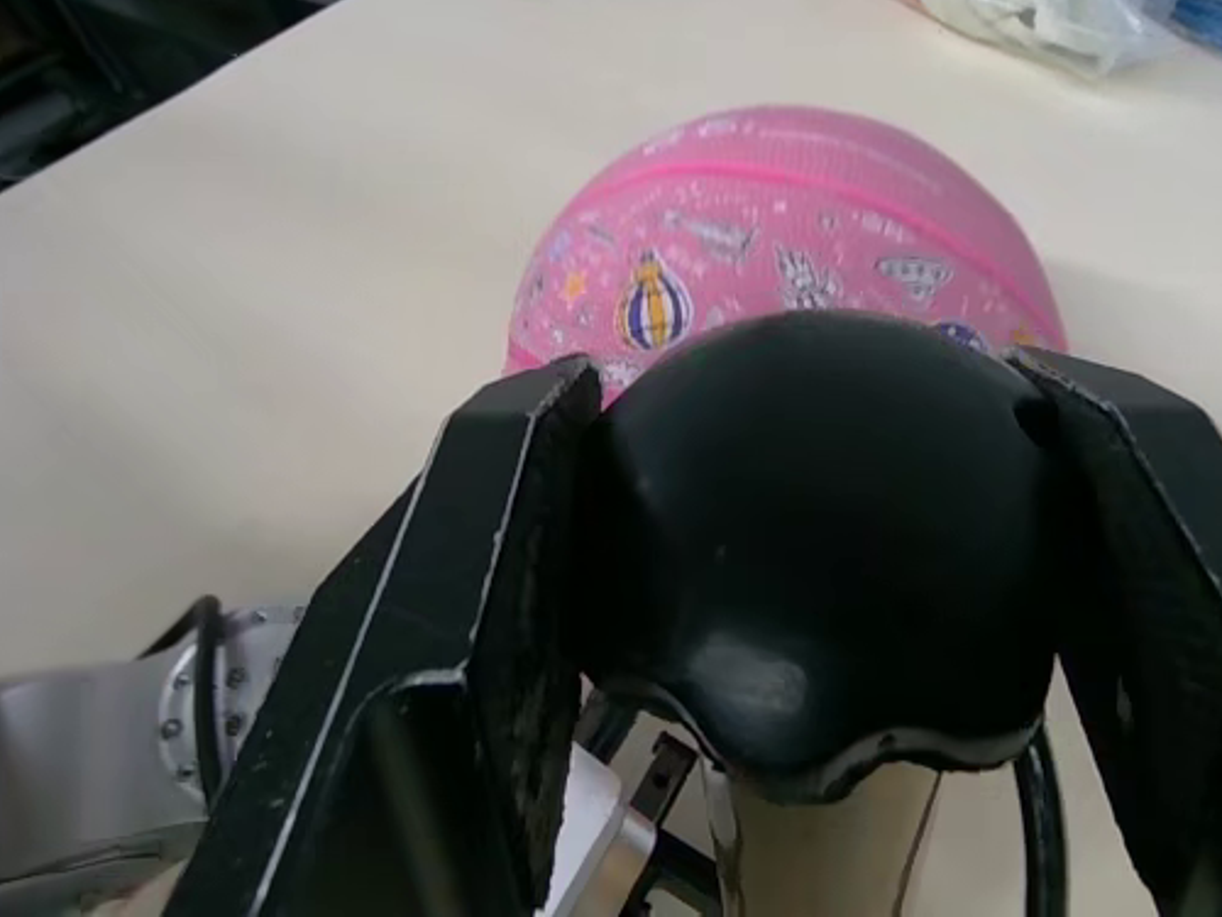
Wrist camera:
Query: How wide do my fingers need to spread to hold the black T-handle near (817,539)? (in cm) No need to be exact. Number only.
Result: 4
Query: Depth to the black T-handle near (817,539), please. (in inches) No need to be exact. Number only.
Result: 3
